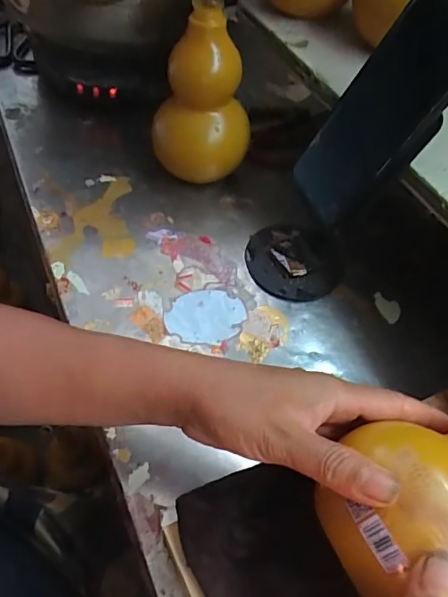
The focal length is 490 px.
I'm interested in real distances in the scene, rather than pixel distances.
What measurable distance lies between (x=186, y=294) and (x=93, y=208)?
142 mm

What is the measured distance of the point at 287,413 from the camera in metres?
0.250

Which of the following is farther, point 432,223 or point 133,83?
point 133,83

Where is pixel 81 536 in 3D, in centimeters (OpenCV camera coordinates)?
(-11.9, 19.7, 39.1)

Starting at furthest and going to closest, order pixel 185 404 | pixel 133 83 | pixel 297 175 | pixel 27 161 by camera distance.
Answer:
pixel 133 83 > pixel 27 161 > pixel 297 175 > pixel 185 404

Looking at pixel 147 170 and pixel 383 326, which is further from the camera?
pixel 147 170

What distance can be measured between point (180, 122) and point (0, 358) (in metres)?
0.322

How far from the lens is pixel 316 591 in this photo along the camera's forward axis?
26.8cm

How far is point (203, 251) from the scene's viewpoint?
0.474 meters

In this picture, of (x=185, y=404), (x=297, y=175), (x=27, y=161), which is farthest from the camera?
(x=27, y=161)

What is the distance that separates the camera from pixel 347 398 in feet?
0.877

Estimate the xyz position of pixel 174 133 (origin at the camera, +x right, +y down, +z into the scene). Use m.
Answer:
(-0.052, -0.171, 0.516)

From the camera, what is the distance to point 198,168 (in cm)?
52.6

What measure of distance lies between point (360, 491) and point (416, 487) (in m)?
0.024

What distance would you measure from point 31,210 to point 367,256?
0.335 meters

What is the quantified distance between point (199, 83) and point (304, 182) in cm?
14.5

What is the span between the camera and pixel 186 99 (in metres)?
0.496

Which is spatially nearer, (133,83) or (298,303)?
(298,303)

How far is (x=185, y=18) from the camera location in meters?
0.466

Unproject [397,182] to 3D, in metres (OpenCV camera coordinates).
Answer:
(0.131, -0.087, 0.385)

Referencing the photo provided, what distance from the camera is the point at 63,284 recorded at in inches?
17.14

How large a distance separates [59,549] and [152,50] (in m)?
0.481

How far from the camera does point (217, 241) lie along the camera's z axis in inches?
19.04
